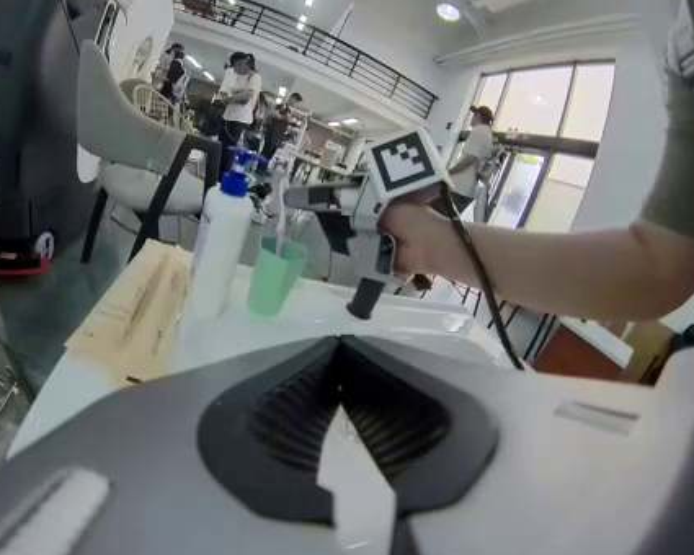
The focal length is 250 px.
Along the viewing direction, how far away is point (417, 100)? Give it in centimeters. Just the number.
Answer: 516.3
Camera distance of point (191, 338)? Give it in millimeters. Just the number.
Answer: 241
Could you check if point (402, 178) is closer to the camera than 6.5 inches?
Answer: no
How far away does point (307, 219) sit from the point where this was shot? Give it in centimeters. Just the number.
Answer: 256.2
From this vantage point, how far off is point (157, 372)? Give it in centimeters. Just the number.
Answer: 18.3
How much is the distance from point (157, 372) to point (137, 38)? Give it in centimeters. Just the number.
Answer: 361.9
